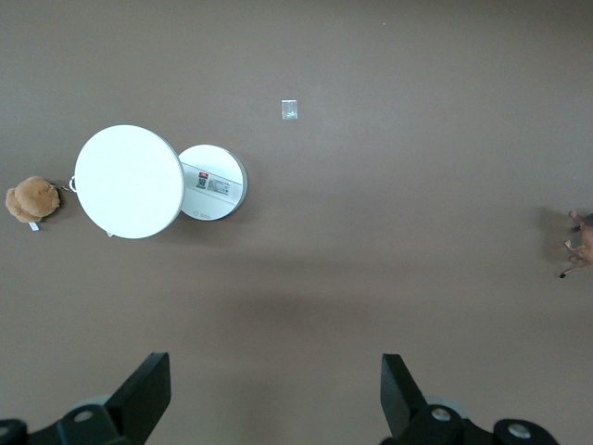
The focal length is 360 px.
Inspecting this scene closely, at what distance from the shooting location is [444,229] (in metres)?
0.588

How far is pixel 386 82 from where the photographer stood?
1.831ft

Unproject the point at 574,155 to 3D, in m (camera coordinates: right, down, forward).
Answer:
(0.436, -0.113, 0.565)

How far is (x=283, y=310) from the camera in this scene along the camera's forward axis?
616mm

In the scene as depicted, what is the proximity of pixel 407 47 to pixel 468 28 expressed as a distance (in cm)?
9.6

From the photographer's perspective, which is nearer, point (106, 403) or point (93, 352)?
point (106, 403)

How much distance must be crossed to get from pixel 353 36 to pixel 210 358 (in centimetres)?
58.3

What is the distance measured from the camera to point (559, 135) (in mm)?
561

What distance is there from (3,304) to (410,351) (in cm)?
72.2

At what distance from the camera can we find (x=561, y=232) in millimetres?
583

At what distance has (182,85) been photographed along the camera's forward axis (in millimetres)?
568

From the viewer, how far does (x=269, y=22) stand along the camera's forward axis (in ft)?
1.806

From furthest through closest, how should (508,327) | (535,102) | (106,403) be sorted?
(508,327)
(535,102)
(106,403)

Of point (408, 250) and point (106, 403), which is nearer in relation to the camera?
point (106, 403)

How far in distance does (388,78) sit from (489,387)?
21.73 inches

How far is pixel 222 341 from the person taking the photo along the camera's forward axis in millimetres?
628

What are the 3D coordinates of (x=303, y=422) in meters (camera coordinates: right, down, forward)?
(0.007, 0.353, 0.645)
